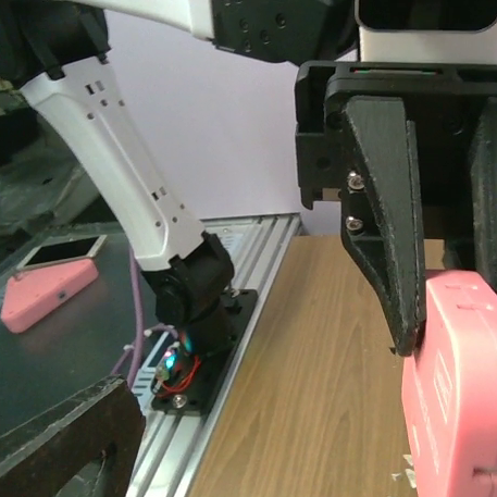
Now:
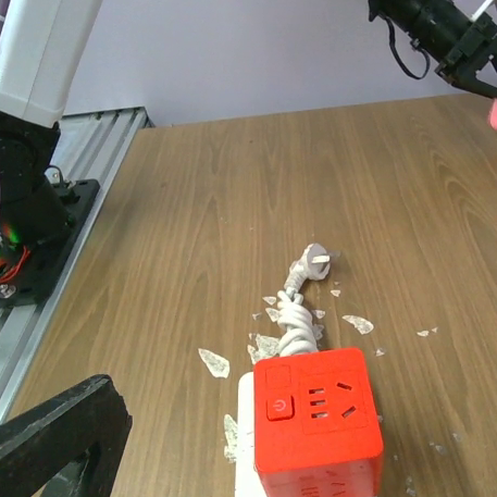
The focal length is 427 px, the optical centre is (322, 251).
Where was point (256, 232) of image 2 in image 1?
[398, 372]
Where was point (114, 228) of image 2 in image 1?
[268, 345]
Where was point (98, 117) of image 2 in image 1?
[260, 221]
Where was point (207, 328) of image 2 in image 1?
[347, 481]
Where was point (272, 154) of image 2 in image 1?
hidden
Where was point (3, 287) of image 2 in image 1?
[178, 397]
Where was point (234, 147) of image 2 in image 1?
hidden
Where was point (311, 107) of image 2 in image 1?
hidden
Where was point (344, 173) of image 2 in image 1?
hidden
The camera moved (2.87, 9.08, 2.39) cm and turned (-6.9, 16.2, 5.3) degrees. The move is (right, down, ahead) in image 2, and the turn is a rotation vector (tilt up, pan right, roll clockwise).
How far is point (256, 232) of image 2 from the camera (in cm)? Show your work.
In image 1: (398, 372)
Lens distortion: small
Without the rotation = (398, 372) rotated by (6.9, -16.2, -5.3) degrees = (284, 315)
Parallax in y = 315 − 232 = 83 px
Pixels from centre = 315 − 251 = 64 px
Depth = (focal length × move down − pixels from centre × move ahead) ÷ parallax = (427 × 9.08 − 64 × 2.39) ÷ 83 = (3877.16 − 152.96) ÷ 83 = 3724.2 ÷ 83 = 44.9 cm
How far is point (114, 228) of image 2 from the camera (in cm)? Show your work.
In image 1: (268, 345)
Lens distortion: small
Without the rotation = (268, 345) rotated by (6.9, -16.2, -5.3) degrees = (147, 308)
Parallax in y = 308 − 228 = 80 px
Pixels from centre = 308 − 251 = 57 px
Depth = (focal length × move down − pixels from centre × move ahead) ÷ parallax = (427 × 9.08 − 57 × 2.39) ÷ 80 = (3877.16 − 136.23) ÷ 80 = 3740.93 ÷ 80 = 46.8 cm
